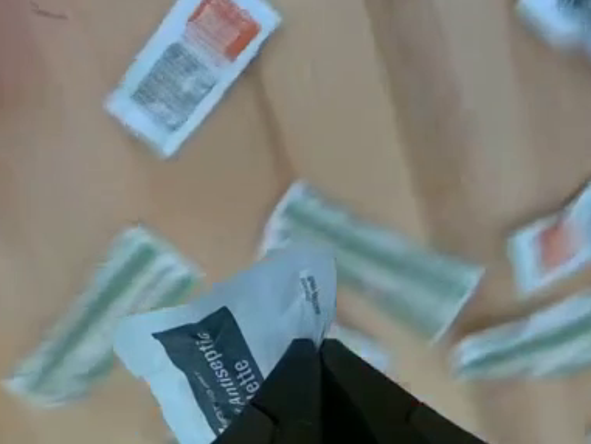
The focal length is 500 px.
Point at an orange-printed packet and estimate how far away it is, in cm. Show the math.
Position in the image: (197, 53)
Edge pixels: (155, 31), (227, 89)
Apparent size = sqrt((227 - 155)^2 + (89 - 31)^2) = 92 px
Actual size ≈ 3.0 cm
Distance from the camera = focal length * actual size / apparent size = 500 * 3.0 / 92 = 16.3 cm
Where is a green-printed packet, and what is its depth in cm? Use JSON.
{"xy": [146, 278], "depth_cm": 19.7}
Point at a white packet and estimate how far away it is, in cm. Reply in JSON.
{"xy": [570, 336], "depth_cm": 20.8}
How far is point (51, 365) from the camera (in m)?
0.207
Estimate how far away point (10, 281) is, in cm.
19.7
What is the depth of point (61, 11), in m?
0.166
